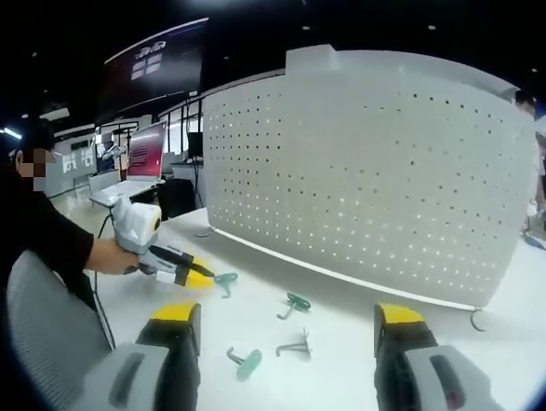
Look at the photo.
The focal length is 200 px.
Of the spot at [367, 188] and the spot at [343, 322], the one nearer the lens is the spot at [343, 322].
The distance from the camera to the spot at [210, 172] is 19.3 inches.
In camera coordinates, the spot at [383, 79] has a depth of 8.5 inches.
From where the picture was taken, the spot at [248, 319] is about 10.1 inches away.
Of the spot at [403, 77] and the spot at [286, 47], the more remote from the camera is the spot at [286, 47].
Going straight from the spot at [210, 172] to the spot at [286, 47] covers 121.5 inches.
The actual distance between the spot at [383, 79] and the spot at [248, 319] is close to 16.2 inches.
